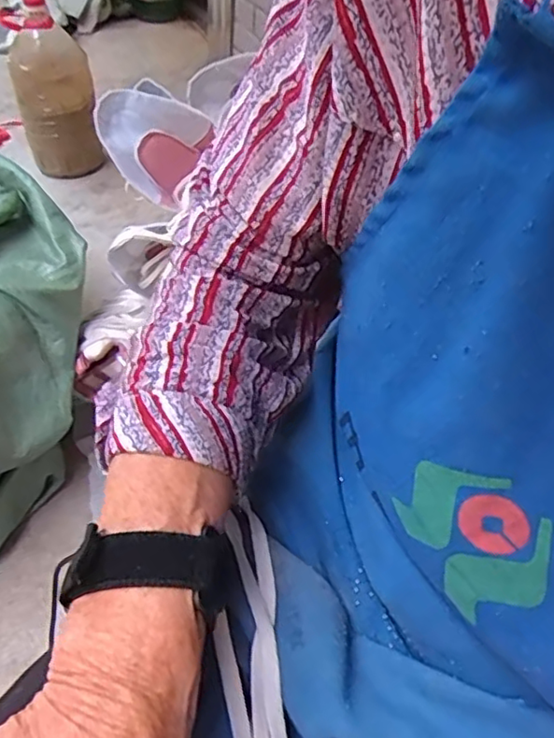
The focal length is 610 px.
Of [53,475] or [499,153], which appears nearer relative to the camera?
[499,153]

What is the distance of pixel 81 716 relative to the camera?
211 mm

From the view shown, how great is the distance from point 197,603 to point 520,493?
0.127 metres

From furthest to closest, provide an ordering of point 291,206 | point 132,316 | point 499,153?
1. point 132,316
2. point 291,206
3. point 499,153

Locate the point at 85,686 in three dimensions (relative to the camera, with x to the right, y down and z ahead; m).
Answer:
(-0.067, 0.112, 0.218)

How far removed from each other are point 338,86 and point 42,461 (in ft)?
2.190

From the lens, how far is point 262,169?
0.883ft

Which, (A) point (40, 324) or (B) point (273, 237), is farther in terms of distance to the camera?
(A) point (40, 324)

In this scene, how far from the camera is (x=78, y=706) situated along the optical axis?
213mm

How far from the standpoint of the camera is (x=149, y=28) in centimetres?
230.0

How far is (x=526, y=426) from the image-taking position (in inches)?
8.26

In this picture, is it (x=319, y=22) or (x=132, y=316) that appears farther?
(x=132, y=316)

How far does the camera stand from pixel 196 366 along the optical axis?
28.2 centimetres

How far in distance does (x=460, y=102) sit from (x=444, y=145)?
1.4cm

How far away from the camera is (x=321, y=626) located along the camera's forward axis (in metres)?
0.302

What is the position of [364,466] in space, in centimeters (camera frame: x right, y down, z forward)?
(4.2, 4.6, 29.0)

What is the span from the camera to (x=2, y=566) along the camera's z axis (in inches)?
29.21

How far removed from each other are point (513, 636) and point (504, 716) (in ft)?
0.195

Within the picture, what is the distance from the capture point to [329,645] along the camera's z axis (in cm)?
29.7

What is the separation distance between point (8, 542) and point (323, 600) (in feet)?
1.887

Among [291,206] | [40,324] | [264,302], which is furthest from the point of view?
[40,324]

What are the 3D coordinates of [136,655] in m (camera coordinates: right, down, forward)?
(-0.050, 0.103, 0.221)

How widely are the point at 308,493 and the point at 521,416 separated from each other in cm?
16.3
